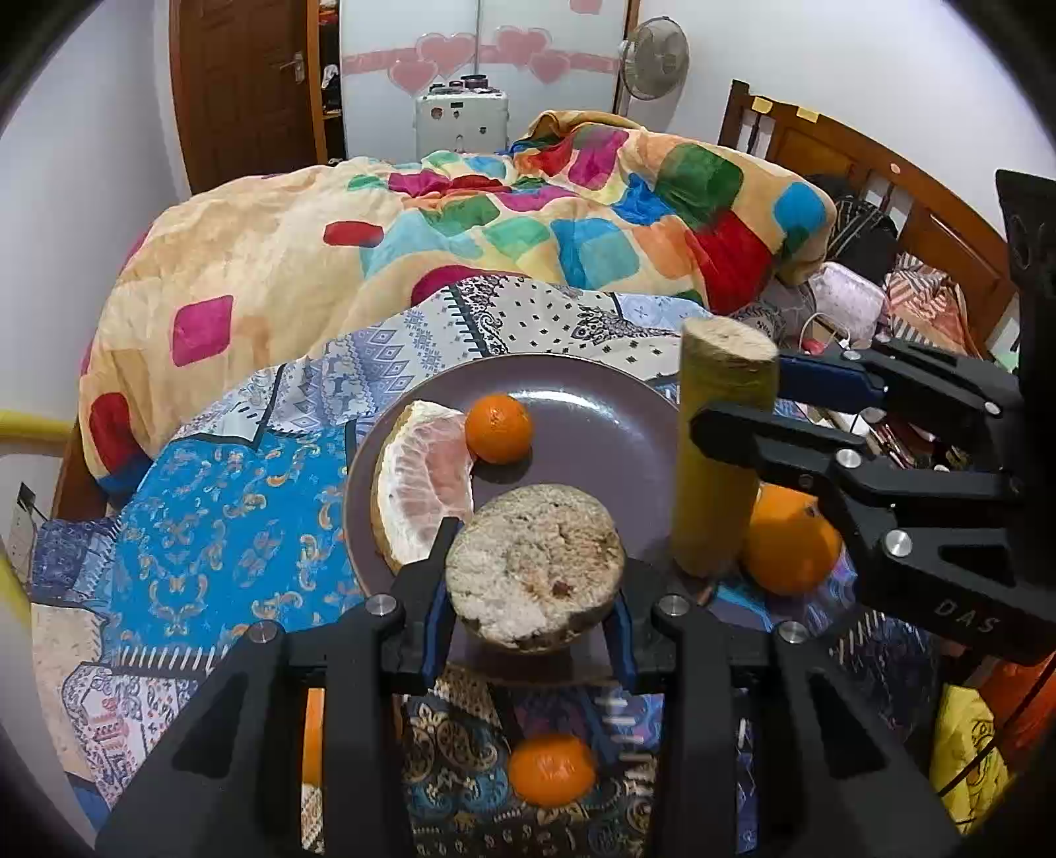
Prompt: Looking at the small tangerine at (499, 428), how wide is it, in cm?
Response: approx. 4cm

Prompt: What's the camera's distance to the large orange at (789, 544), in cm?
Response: approx. 16cm

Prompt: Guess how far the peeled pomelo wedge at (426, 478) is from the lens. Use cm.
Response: approx. 19cm

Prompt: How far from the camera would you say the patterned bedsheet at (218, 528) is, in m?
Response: approx. 0.18m

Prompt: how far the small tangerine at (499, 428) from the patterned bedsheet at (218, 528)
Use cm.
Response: approx. 18cm

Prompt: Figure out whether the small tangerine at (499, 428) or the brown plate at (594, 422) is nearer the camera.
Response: the small tangerine

